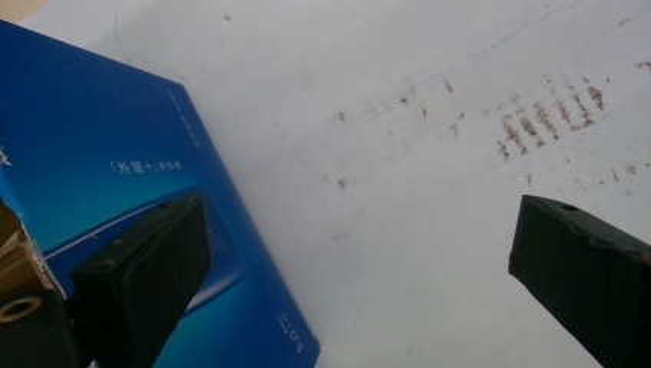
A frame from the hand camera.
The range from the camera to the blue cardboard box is 15.3 centimeters.
